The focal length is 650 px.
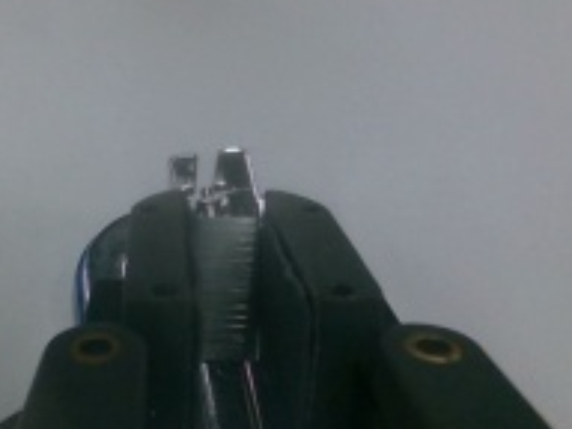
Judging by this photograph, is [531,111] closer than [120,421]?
No

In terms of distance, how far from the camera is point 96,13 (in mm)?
190

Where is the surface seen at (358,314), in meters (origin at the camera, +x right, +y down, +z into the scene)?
(0.008, 0.011, 0.077)

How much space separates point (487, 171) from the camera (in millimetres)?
180

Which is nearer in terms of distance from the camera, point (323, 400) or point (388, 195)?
point (323, 400)

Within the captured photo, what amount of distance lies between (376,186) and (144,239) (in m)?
0.095

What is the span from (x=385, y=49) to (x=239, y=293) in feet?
0.408

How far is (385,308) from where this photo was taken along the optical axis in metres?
0.079

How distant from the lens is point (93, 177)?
0.527 feet

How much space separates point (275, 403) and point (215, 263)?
2.1 cm

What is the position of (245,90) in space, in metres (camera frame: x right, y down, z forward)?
(-0.012, -0.035, 0.183)

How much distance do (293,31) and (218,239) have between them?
11.8 cm

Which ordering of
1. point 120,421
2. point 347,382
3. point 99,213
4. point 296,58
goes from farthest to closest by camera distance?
1. point 296,58
2. point 99,213
3. point 347,382
4. point 120,421

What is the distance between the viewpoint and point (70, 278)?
146 mm

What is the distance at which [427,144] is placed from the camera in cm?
18.2

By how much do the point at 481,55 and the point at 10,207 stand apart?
0.141 metres

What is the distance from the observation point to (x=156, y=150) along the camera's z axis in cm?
16.8

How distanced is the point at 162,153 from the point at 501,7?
118 mm

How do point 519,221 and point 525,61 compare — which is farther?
point 525,61

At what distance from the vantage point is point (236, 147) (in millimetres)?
172

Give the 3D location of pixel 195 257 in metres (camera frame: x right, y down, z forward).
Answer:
(-0.013, 0.006, 0.090)

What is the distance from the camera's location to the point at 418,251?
0.540 ft

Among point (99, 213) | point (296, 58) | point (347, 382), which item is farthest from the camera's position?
point (296, 58)
